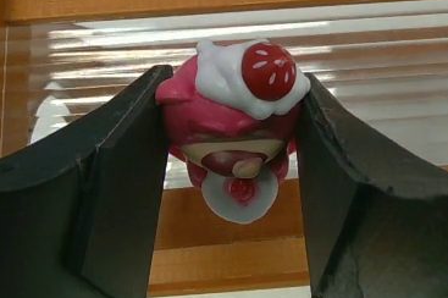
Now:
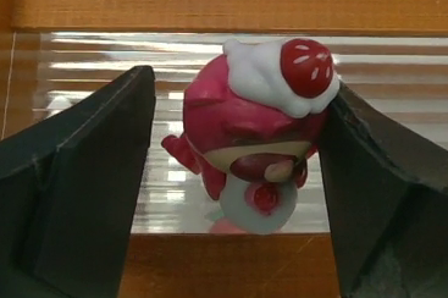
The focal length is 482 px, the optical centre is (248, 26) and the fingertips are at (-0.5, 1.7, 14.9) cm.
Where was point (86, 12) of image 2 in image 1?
[69, 3]
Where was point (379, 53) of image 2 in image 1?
[331, 20]
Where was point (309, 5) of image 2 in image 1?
out of view
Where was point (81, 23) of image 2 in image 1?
[65, 12]
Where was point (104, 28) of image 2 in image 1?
[86, 15]
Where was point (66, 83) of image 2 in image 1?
[56, 68]
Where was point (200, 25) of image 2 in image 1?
[170, 6]
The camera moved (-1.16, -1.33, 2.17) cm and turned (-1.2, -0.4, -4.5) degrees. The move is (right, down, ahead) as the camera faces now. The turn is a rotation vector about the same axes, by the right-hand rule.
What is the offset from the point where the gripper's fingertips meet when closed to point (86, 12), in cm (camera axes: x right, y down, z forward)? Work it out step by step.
Same point in image 1: (69, 3)
Lens distortion: small
With the camera's turn undone = (69, 3) rotated by (1.2, 0.4, 4.5) degrees = (75, -21)
Shift in y = -21 - 12 = -33 px
Pixels from centre = -21 - 26 = -47 px
Depth = (focal length * move down - pixels from centre * move ahead) / shift = (482 * (-1.33) - (-47) * 2.17) / (-33) = (-641.06 - (-101.99)) / (-33) = -539.07 / (-33) = 16.3 cm
Right of the camera = (x - centre x) * depth / focal length = (86 - 248) * 16.3 / 482 = -5.5 cm
Down from the camera = (y - centre y) * depth / focal length = (12 - 26) * 16.3 / 482 = -0.5 cm
From the fingertips = (right, down, depth) - fingertips = (-5.5, -0.5, 16.3) - (-0.5, 1.7, 14.9) = (-5.0, -2.2, 1.4) cm
Between the fingers? no
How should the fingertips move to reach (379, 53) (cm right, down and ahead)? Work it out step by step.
Same point in image 1: (331, 20)
Lens distortion: small
With the camera's turn undone = (331, 20) rotated by (1.2, 0.4, 4.5) degrees = (335, 17)
Shift in x = 335 - 379 = -44 px
Pixels from centre = 335 - 248 = 87 px
Depth = (focal length * move right - pixels from centre * move ahead) / shift = (482 * (-1.16) - 87 * 2.17) / (-44) = (-559.12 - 188.79) / (-44) = -747.91 / (-44) = 17.0 cm
Right of the camera = (x - centre x) * depth / focal length = (379 - 248) * 17.0 / 482 = 4.6 cm
Down from the camera = (y - centre y) * depth / focal length = (53 - 26) * 17.0 / 482 = 1.0 cm
From the fingertips = (right, down, depth) - fingertips = (4.6, 1.0, 17.0) - (-0.5, 1.7, 14.9) = (5.1, -0.7, 2.1) cm
Between the fingers? no
